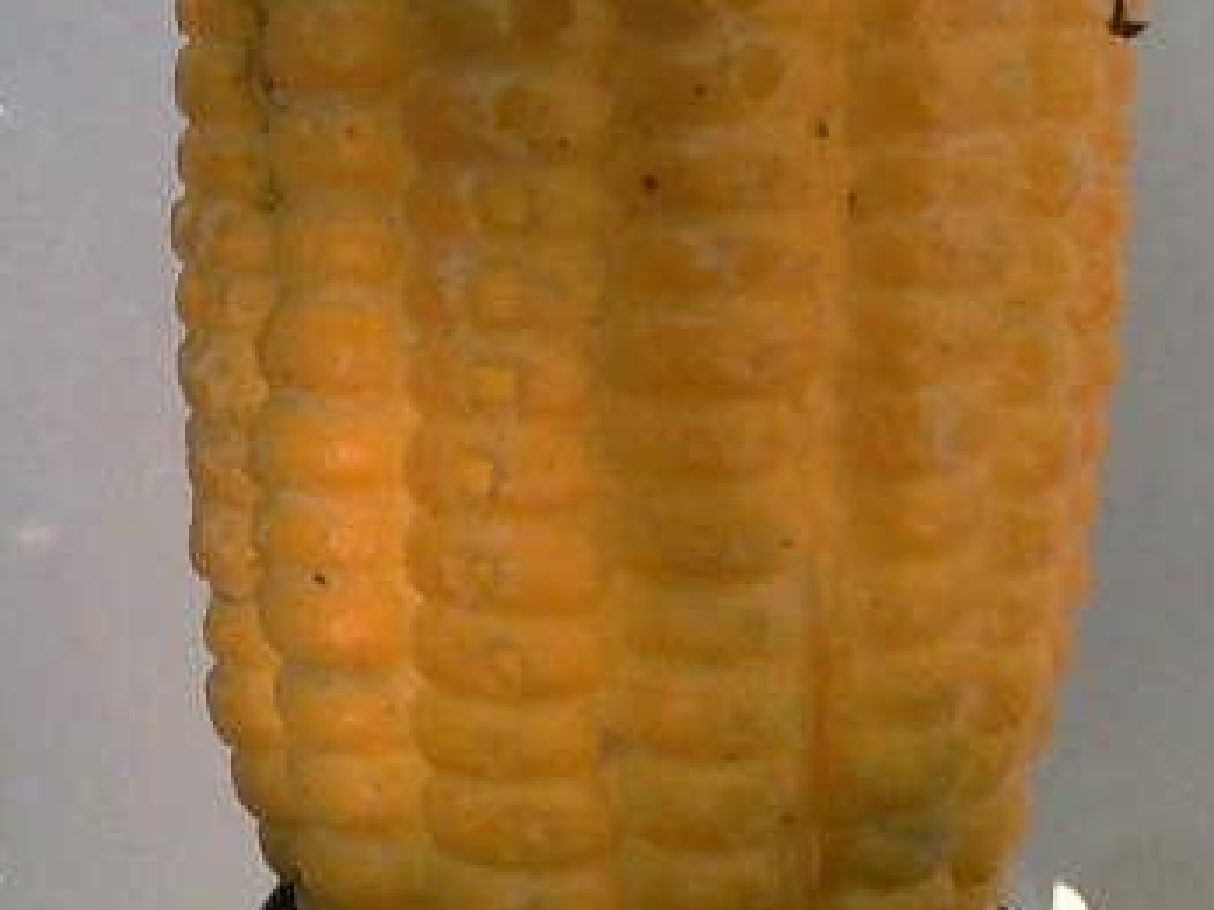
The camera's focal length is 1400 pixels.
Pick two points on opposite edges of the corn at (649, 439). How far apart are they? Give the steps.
Actual span ≈ 4.6 cm
Edge pixels: (191, 433), (1097, 445)
Apparent span = √((1097 − 191)² + (445 − 433)²) = 906 px
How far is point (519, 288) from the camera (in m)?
0.06
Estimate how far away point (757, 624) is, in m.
0.06
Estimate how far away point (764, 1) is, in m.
0.06
